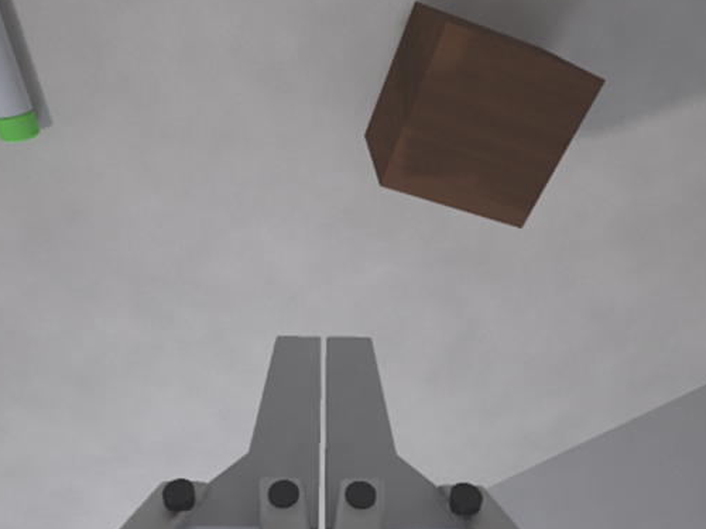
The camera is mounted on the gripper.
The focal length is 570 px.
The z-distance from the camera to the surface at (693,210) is 27 cm.
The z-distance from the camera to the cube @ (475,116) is 18 cm.
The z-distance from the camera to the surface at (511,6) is 22 cm.
